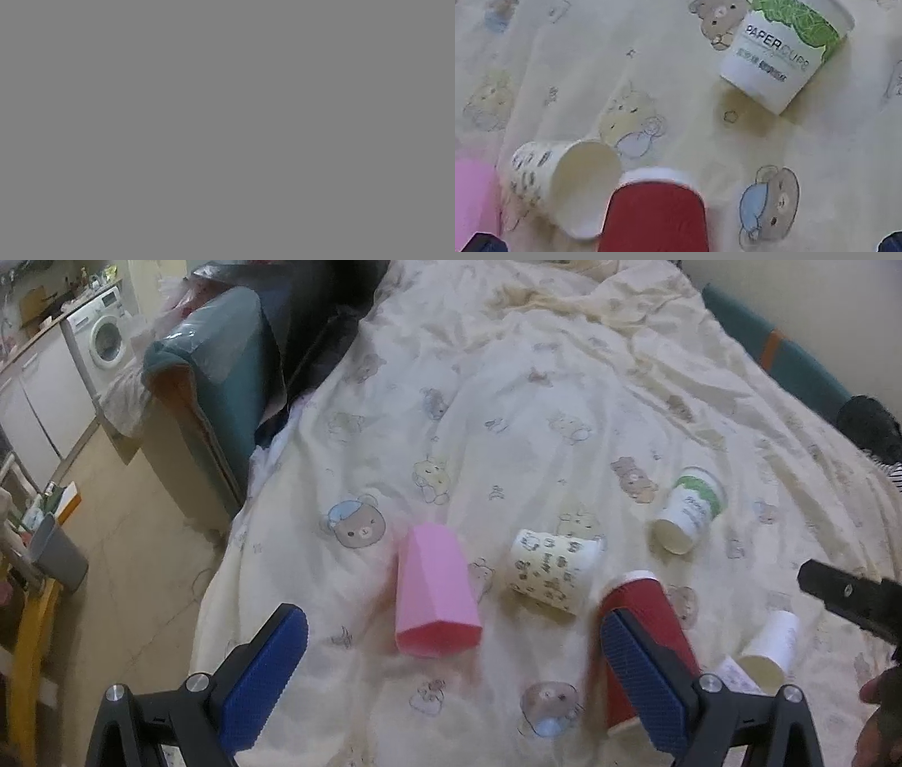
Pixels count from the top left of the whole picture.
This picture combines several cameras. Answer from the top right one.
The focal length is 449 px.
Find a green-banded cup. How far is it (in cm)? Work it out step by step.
Position in the image: (787, 40)
Edge pixels: (746, 14), (821, 66)
Apparent span = √((821 - 746)² + (66 - 14)²) = 91 px
Actual span ≈ 5.9 cm
Depth = focal length · actual span / apparent span = 449 · 5.9 / 91 = 29.1 cm
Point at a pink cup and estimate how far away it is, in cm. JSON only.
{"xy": [461, 219], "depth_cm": 30.6}
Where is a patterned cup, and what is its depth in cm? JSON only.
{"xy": [564, 185], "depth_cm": 28.0}
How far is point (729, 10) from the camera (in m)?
0.366
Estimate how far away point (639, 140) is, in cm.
33.7
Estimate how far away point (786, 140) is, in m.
0.291
